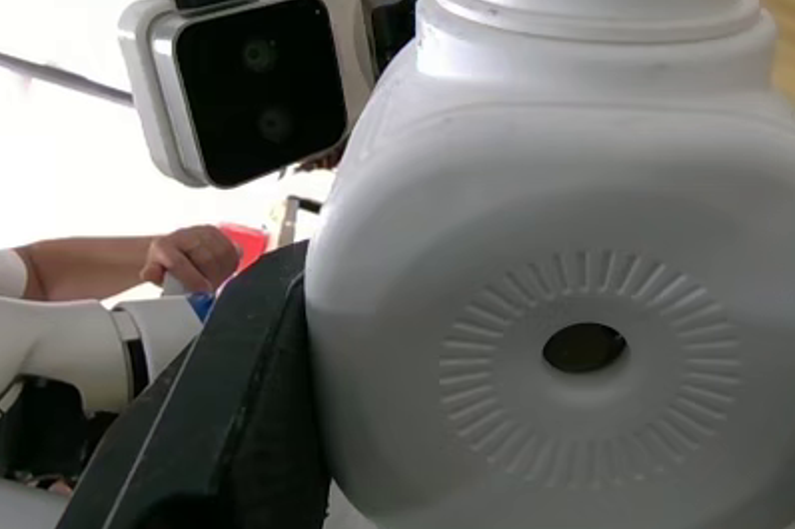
- Grasp planning: width of the round vent @ <588, 342>?
- 1.1 in
- From the camera, how far is the round vent @ <588, 342>?
- 3.1 in
